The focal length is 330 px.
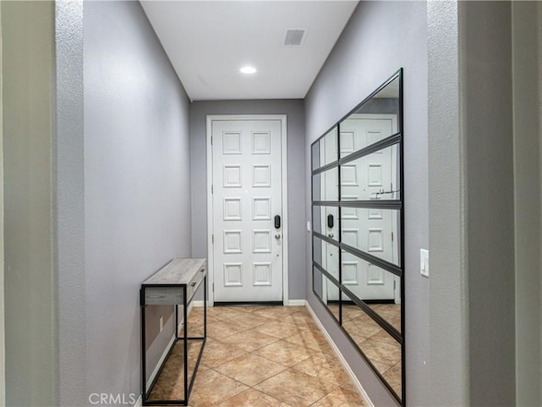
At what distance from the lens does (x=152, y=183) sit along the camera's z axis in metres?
2.49

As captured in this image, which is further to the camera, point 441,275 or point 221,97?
point 221,97

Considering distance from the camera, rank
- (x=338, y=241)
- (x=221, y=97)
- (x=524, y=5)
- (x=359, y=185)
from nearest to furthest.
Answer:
(x=524, y=5) < (x=359, y=185) < (x=338, y=241) < (x=221, y=97)

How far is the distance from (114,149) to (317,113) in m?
2.23

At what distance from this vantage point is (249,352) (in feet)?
9.53

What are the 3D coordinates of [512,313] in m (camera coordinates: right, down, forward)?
(0.68, 0.31, 0.91)

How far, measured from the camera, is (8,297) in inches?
39.0

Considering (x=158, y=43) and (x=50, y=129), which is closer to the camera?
(x=50, y=129)

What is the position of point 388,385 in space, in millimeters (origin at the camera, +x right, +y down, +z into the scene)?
(626, 965, 1727)

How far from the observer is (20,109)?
38.8 inches

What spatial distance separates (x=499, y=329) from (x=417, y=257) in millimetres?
569

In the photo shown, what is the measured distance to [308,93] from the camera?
3949mm

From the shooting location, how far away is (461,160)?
0.92 metres

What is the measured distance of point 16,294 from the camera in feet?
3.24

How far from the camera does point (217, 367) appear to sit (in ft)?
8.63

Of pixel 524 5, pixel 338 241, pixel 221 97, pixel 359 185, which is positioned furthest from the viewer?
pixel 221 97

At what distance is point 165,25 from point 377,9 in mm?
1513

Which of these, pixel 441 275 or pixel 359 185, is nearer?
pixel 441 275

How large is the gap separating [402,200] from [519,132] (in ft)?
2.33

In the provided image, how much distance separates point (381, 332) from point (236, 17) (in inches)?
89.2

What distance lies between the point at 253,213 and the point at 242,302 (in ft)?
3.83

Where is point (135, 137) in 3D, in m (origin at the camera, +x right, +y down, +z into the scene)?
(-0.86, -0.42, 2.11)

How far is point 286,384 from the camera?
237 cm
